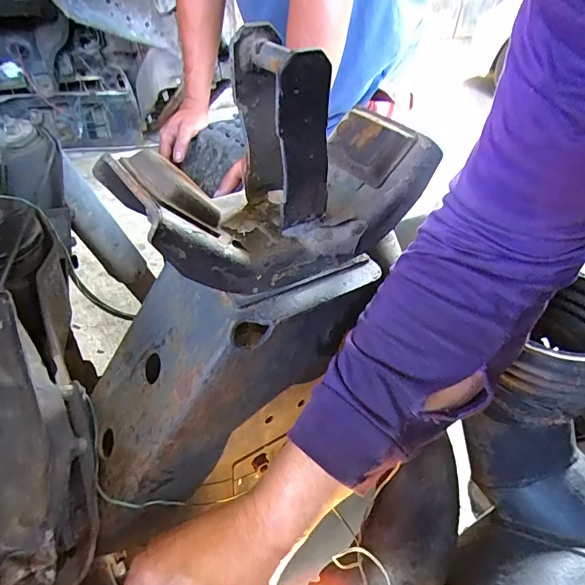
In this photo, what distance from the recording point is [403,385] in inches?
11.26

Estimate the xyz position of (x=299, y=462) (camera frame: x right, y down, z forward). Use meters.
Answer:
(0.005, 0.112, 0.287)

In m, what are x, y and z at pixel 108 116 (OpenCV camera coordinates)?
(-0.523, -0.498, 1.229)

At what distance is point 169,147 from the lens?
74.1cm

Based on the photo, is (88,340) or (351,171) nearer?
(351,171)

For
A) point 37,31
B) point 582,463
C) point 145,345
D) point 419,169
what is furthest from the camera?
point 37,31

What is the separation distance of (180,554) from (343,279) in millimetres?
209

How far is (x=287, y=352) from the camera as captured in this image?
1.062 feet

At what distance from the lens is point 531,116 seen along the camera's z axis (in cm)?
24.0

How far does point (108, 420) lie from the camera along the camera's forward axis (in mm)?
355

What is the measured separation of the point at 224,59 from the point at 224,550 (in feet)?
3.131

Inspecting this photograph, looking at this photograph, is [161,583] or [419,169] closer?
[161,583]

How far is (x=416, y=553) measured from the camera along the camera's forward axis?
343 mm

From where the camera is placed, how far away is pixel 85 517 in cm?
34.6

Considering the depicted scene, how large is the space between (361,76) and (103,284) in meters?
1.013

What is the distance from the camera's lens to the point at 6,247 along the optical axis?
43.4 centimetres

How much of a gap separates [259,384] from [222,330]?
63 millimetres

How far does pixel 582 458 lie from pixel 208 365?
366mm

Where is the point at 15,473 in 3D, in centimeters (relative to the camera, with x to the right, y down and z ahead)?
(-19.2, 12.6, 30.0)

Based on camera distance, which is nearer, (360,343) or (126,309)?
(360,343)

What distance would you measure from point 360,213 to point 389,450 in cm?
16.5

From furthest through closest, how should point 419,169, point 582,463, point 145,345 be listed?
1. point 582,463
2. point 145,345
3. point 419,169

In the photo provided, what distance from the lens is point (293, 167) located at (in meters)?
0.264
